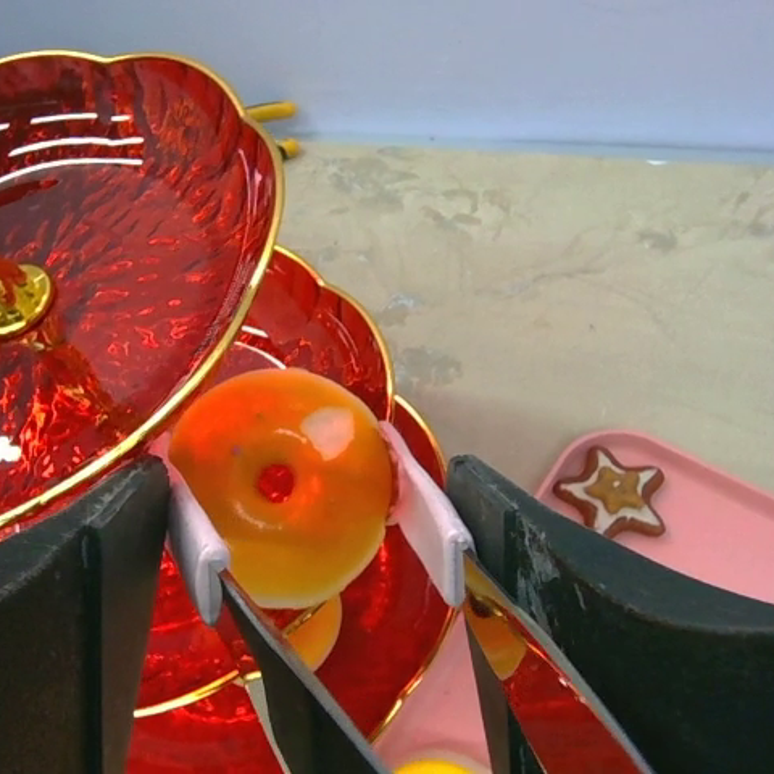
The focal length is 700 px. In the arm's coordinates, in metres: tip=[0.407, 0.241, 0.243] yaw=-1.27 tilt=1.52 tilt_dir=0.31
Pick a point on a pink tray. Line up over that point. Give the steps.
Pink tray: at (750, 544)
Spot straight below the gripper: (307, 469)
Gap right in the picture ≈ 0.162 m
Gap up in the picture ≈ 0.060 m (measured parallel to the ground, though from here the point appears below the landing spot)
Picture right, in the arm's axes = (cos(yaw), sin(yaw)) = (cos(-1.27), sin(-1.27)) = (0.296, -0.955)
Picture up, in the arm's axes = (-sin(yaw), cos(yaw)) = (0.955, 0.296)
Move = gap right · picture right + gap up · picture up = 0.162 · (0.296, -0.955) + 0.060 · (0.955, 0.296) = (0.105, -0.137) m
Goal = tip + move = (0.407, 0.241) + (0.105, -0.137) = (0.512, 0.104) m
Distance to move = √(0.105² + (-0.137)²) = 0.173 m
Lined up before moving (within 0.02 m)? 0.173 ≥ 0.02, so no
